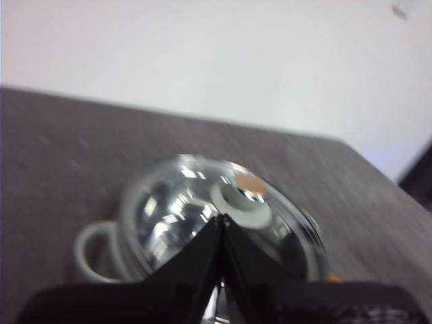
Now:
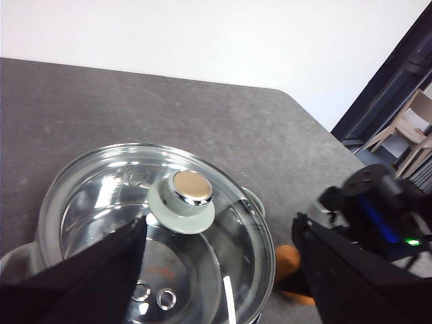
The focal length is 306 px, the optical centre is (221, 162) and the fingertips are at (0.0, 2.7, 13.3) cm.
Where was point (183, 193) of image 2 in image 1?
[242, 188]
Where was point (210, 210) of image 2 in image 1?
[265, 208]
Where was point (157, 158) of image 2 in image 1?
[217, 170]
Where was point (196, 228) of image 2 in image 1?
[253, 223]
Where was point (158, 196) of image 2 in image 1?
[221, 195]
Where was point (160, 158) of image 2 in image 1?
[220, 171]
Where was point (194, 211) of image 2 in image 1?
[252, 207]
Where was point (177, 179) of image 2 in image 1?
[238, 177]
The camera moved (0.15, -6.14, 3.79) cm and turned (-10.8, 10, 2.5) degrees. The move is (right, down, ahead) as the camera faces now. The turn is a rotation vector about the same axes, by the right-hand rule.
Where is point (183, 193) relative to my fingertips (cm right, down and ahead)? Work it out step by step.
In image 1: (242, 188)
Lens distortion: small
With the camera's turn undone = (242, 188) rotated by (10.8, -10, -2.5) degrees = (188, 130)
Disparity in y = 130 - 193 = -63 px
Pixels from centre = 130 - 162 = -32 px
Depth = (focal length × move down - pixels from centre × move ahead) / disparity = (306 × (-6.14) - (-32) × 3.79) / (-63) = (-1878.84 - (-121.28)) / (-63) = -1757.56 / (-63) = 27.9 cm
Right of the camera = (x - centre x) × depth / focal length = (183 - 221) × 27.9 / 306 = -3.5 cm
Down from the camera = (y - centre y) × depth / focal length = (193 - 162) × 27.9 / 306 = 2.8 cm
From the fingertips = (right, down, depth) - fingertips = (-3.5, 2.8, 27.9) - (0.0, 2.7, 13.3) = (-3.5, 0.1, 14.6) cm
Would closing now pinch that exact spot? no
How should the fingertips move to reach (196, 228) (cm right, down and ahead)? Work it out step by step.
In image 1: (253, 223)
Lens distortion: small
With the camera's turn undone = (253, 223) rotated by (10.8, -10, -2.5) degrees = (201, 164)
Disparity in y = 164 - 228 = -64 px
Pixels from centre = 164 - 162 = 2 px
Depth = (focal length × move down - pixels from centre × move ahead) / disparity = (306 × (-6.14) - 2 × 3.79) / (-64) = (-1878.84 - 7.58) / (-64) = -1886.42 / (-64) = 29.5 cm
Right of the camera = (x - centre x) × depth / focal length = (196 - 221) × 29.5 / 306 = -2.4 cm
Down from the camera = (y - centre y) × depth / focal length = (228 - 162) × 29.5 / 306 = 6.4 cm
From the fingertips = (right, down, depth) - fingertips = (-2.4, 6.4, 29.5) - (0.0, 2.7, 13.3) = (-2.4, 3.7, 16.2) cm
Would closing now pinch that exact spot? no
